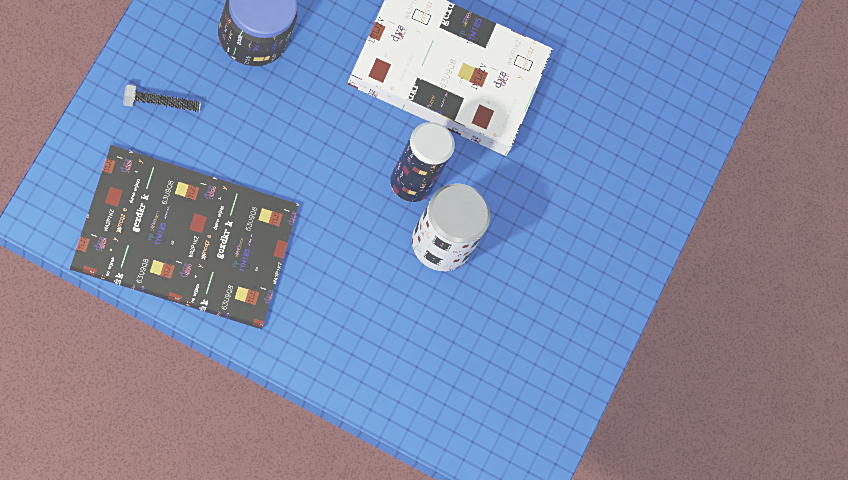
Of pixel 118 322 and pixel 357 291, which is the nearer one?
pixel 357 291

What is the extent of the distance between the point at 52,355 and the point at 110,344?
0.08 m

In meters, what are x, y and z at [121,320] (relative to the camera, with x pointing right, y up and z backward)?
(-0.433, -0.115, -3.760)

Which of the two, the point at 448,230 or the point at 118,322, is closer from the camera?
the point at 448,230

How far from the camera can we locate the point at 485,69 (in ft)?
10.59

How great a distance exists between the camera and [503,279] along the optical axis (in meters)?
3.17

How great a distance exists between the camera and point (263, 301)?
3.08m

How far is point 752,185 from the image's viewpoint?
403.4 centimetres

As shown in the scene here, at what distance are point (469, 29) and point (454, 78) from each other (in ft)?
0.23

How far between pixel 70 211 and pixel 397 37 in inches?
18.05

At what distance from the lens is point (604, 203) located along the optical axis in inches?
127.14

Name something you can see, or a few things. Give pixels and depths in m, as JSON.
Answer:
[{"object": "can", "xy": [450, 227], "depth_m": 3.058}]

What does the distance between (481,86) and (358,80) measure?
15.2cm

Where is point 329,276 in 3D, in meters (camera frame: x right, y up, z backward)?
(-0.113, -0.043, -3.125)

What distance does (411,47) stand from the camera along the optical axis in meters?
3.22

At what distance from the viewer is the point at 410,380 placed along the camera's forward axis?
3.10 m

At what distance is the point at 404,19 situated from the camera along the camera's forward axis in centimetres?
322.8
